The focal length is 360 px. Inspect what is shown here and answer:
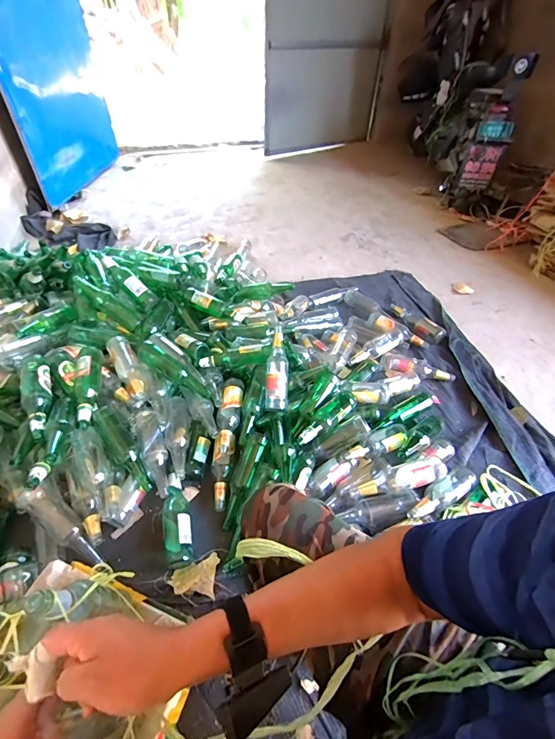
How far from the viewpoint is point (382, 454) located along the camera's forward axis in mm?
1065

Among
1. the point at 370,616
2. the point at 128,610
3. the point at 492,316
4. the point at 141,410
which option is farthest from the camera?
the point at 492,316

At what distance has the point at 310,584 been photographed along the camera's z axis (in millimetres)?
365

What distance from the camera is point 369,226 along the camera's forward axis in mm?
2310

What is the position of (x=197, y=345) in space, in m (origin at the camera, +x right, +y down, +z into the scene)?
(-0.268, -0.078, 1.192)

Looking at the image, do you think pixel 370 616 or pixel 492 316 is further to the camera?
pixel 492 316

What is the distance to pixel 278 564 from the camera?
0.444 m

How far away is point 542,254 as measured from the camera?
80.25 inches

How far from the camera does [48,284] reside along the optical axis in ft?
4.151

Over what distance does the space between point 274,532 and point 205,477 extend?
2.070 feet

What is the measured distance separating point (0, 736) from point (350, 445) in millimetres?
897

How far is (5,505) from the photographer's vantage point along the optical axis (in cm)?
92.4

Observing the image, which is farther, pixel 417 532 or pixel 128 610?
pixel 128 610

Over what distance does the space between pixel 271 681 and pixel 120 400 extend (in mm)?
897

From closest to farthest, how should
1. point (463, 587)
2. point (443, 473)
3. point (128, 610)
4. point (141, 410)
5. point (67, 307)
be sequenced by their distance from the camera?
point (463, 587)
point (128, 610)
point (443, 473)
point (141, 410)
point (67, 307)

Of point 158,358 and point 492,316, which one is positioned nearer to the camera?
point 158,358

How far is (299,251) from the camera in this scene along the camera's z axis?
2.006 meters

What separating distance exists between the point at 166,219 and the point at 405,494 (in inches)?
84.79

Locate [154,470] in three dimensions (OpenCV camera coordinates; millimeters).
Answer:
(-334, 276, 975)

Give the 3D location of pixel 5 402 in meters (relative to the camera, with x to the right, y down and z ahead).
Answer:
(-0.786, 0.096, 1.036)

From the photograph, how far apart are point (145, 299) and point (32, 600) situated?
1.024 meters

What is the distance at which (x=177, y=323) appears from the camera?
55.83 inches

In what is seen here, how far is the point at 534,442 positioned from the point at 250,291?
3.699ft
